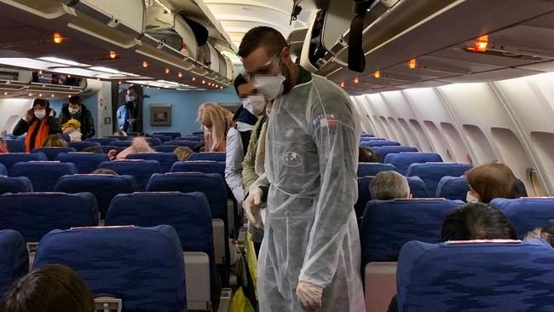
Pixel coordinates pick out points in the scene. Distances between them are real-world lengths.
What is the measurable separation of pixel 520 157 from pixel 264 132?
4725mm

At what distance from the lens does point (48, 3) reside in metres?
4.68

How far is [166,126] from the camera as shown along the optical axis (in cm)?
2903

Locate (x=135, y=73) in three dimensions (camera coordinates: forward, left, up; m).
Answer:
(12.07, 2.77, 1.61)

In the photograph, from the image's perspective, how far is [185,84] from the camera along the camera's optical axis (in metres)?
20.6

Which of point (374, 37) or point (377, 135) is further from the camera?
point (377, 135)

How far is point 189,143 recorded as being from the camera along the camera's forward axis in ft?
39.6

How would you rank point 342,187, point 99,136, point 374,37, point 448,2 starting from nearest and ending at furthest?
1. point 342,187
2. point 448,2
3. point 374,37
4. point 99,136

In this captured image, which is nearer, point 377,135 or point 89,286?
point 89,286

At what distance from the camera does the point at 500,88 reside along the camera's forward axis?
23.0ft

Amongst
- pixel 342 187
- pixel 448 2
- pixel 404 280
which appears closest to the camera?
pixel 404 280

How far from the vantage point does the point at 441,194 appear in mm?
4715

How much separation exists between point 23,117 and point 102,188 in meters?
15.2

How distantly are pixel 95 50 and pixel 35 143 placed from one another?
4209 mm

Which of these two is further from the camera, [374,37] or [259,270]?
[374,37]

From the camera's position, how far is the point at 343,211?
2.49 m

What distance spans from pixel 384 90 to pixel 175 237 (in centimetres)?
1072

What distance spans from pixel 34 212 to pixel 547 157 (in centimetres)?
505

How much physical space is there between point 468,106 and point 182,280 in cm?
648

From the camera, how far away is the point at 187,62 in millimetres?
11508

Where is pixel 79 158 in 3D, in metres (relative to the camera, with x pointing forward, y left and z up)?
(7.59, 2.44, -0.04)

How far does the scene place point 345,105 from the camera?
8.43 feet

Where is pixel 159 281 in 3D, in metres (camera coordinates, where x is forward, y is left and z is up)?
(2.69, 0.51, -0.55)
